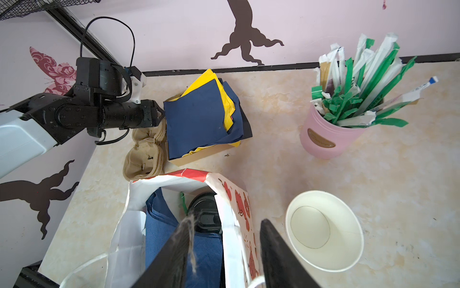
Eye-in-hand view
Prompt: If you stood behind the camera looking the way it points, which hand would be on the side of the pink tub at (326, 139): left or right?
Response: right

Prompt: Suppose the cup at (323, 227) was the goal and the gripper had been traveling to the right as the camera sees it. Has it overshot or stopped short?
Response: stopped short

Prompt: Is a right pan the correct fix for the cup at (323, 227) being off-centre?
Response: yes

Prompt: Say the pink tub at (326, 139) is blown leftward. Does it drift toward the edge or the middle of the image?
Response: the middle

